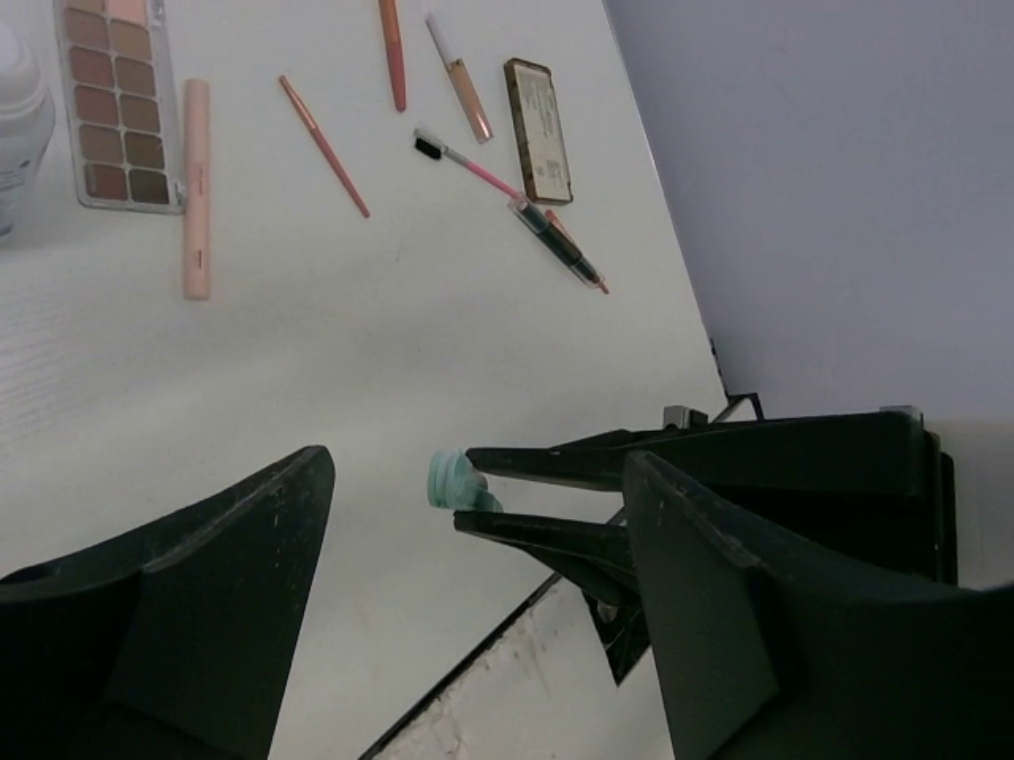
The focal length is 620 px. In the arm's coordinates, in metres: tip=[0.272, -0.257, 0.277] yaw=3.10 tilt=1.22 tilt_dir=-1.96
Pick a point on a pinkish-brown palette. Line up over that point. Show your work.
Pinkish-brown palette: at (116, 103)
Going straight down, the gripper lands at: (163, 486)
Error right in the image: about -0.048 m
Error up in the image: about 0.203 m
Image right, in the arm's axes = (cos(yaw), sin(yaw)) = (cos(3.10), sin(3.10)) = (-0.999, 0.042)
Image up, in the arm's axes = (-sin(yaw), cos(yaw)) = (-0.042, -0.999)
Move = error right * image right + error up * image up = -0.048 * (-0.999, 0.042) + 0.203 * (-0.042, -0.999) = (0.039, -0.205) m
Target = tip + move = (0.272, -0.257) + (0.039, -0.205) = (0.311, -0.462) m
Length of the move = sqrt(0.039^2 + (-0.205)^2) = 0.209 m
Already lined up (within 0.02 m)? 0.209 >= 0.02, so no
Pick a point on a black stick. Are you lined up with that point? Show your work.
Black stick: at (563, 246)
Going straight down, the gripper lands at: (163, 486)
Error right in the image: about 0.303 m
Error up in the image: about 0.226 m
Image right, in the arm's axes = (cos(yaw), sin(yaw)) = (cos(3.10), sin(3.10)) = (-0.999, 0.042)
Image up, in the arm's axes = (-sin(yaw), cos(yaw)) = (-0.042, -0.999)
Move = error right * image right + error up * image up = 0.303 * (-0.999, 0.042) + 0.226 * (-0.042, -0.999) = (-0.312, -0.213) m
Target = tip + move = (0.272, -0.257) + (-0.312, -0.213) = (-0.040, -0.470) m
Length of the move = sqrt((-0.312)^2 + (-0.213)^2) = 0.378 m
Lined up (within 0.02 m)? 0.378 >= 0.02, so no
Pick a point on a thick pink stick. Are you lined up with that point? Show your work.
Thick pink stick: at (197, 190)
Going straight down, the gripper lands at: (163, 486)
Error right in the image: about -0.004 m
Error up in the image: about 0.167 m
Image right, in the arm's axes = (cos(yaw), sin(yaw)) = (cos(3.10), sin(3.10)) = (-0.999, 0.042)
Image up, in the arm's axes = (-sin(yaw), cos(yaw)) = (-0.042, -0.999)
Move = error right * image right + error up * image up = -0.004 * (-0.999, 0.042) + 0.167 * (-0.042, -0.999) = (-0.003, -0.167) m
Target = tip + move = (0.272, -0.257) + (-0.003, -0.167) = (0.269, -0.424) m
Length of the move = sqrt((-0.003)^2 + (-0.167)^2) = 0.167 m
Lined up (within 0.02 m)? 0.167 >= 0.02, so no
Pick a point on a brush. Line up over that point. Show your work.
Brush: at (496, 184)
Going straight down, the gripper lands at: (163, 486)
Error right in the image: about 0.227 m
Error up in the image: about 0.261 m
Image right, in the arm's axes = (cos(yaw), sin(yaw)) = (cos(3.10), sin(3.10)) = (-0.999, 0.042)
Image up, in the arm's axes = (-sin(yaw), cos(yaw)) = (-0.042, -0.999)
Move = error right * image right + error up * image up = 0.227 * (-0.999, 0.042) + 0.261 * (-0.042, -0.999) = (-0.238, -0.251) m
Target = tip + move = (0.272, -0.257) + (-0.238, -0.251) = (0.034, -0.508) m
Length of the move = sqrt((-0.238)^2 + (-0.251)^2) = 0.346 m
Already lined up (within 0.02 m)? 0.346 >= 0.02, so no
